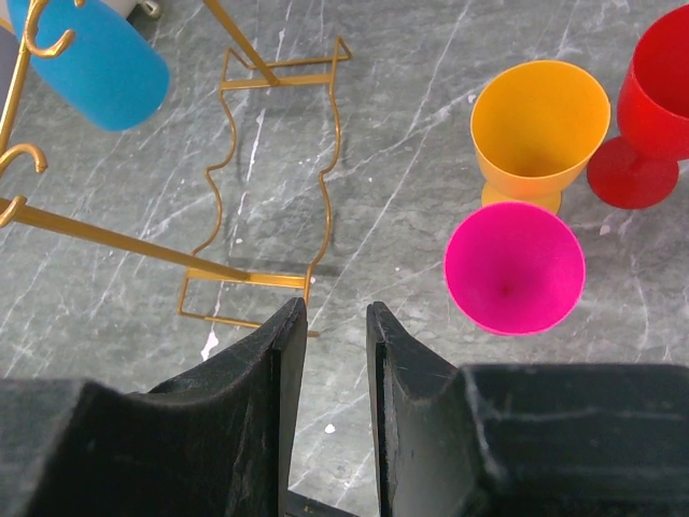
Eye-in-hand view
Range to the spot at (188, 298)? That's 20.7 in.
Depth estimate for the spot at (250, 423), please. Roughly 2.8 in from the viewpoint.
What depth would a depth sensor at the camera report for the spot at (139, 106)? 13.6 in from the camera.
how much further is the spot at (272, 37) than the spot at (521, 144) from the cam by 8.4 in
